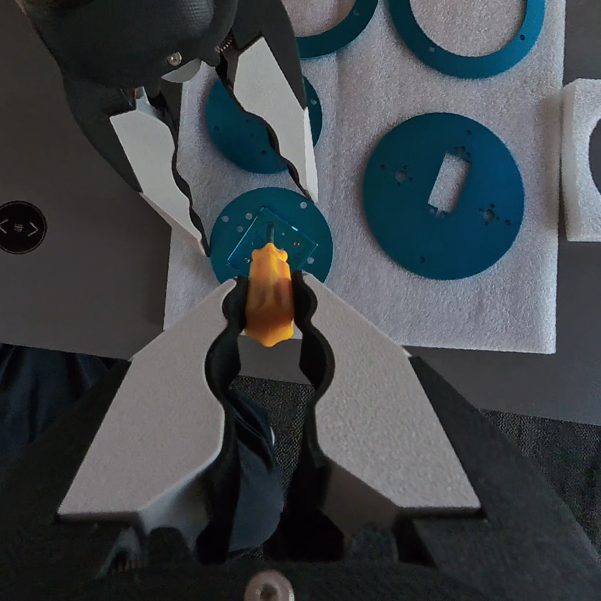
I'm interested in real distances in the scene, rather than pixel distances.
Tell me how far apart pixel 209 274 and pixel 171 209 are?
0.058 metres

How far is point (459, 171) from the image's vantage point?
0.308m

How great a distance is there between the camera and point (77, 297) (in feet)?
0.858

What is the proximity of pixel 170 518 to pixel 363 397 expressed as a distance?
43 mm

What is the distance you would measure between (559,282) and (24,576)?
1.165ft

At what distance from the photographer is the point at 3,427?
1.187 ft

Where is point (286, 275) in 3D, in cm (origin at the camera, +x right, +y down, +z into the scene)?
(-0.6, -0.9, 14.1)

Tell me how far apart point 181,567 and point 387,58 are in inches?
13.31

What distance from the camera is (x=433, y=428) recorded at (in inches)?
3.08

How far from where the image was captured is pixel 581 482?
3.540 ft

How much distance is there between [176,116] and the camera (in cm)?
27.9

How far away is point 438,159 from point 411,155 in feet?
0.065

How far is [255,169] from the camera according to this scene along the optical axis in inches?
11.09

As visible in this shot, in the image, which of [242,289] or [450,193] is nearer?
[242,289]

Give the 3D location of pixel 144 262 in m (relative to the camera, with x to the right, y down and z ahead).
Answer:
(-0.107, -0.026, 0.270)

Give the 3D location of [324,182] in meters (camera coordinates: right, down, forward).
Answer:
(0.016, -0.084, 0.292)

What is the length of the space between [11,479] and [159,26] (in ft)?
0.347

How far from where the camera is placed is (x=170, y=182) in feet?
0.713

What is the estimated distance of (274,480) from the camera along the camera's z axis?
0.486m
